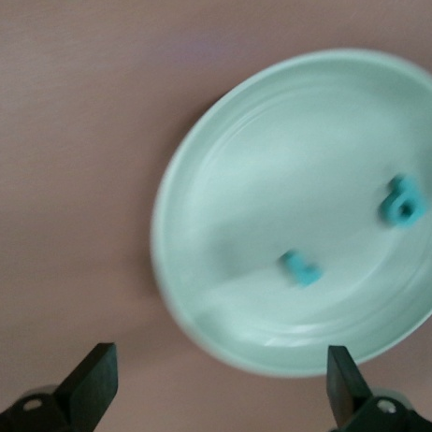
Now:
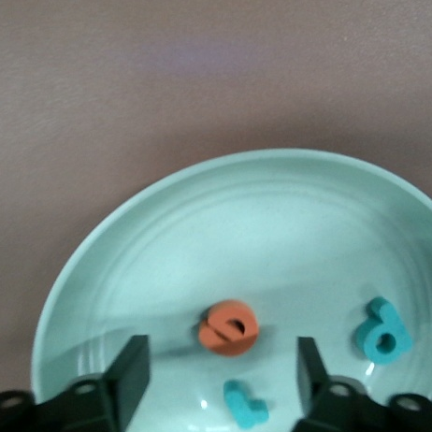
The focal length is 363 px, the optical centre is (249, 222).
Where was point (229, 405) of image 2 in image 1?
[291, 273]
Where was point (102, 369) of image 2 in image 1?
[194, 254]
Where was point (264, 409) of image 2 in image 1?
[315, 271]
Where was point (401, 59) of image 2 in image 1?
out of view
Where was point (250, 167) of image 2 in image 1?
[294, 74]
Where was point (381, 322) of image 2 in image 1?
[401, 193]
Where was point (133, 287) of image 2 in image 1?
[210, 186]
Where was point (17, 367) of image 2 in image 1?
[126, 264]
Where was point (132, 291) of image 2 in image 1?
[209, 189]
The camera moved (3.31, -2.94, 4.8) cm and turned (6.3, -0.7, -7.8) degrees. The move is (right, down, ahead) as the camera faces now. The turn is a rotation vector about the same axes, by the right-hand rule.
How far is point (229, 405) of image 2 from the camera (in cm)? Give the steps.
Same point in image 1: (291, 273)
Lens distortion: small
Corrected for the turn = (291, 273) rotated by (-6.3, 0.7, 7.8) degrees = (286, 320)
Shift in y = 320 − 405 = -85 px
Pixels from centre = 320 − 222 = 98 px
Depth = (focal length × move down − pixels from centre × move ahead) ÷ shift = (363 × (-2.94) − 98 × 4.8) ÷ (-85) = (-1067.22 − 470.4) ÷ (-85) = -1537.62 ÷ (-85) = 18.1 cm
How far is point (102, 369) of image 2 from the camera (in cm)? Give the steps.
Same point in image 1: (194, 254)
Lens distortion: small
Corrected for the turn = (194, 254) rotated by (-6.3, 0.7, 7.8) degrees = (191, 287)
Shift in x = 191 − 102 = 89 px
Pixels from centre = 191 − 249 = -58 px
Depth = (focal length × move right − pixels from centre × move ahead) ÷ shift = (363 × 3.31 − (-58) × 4.8) ÷ 89 = (1201.53 − (-278.4)) ÷ 89 = 1479.93 ÷ 89 = 16.6 cm
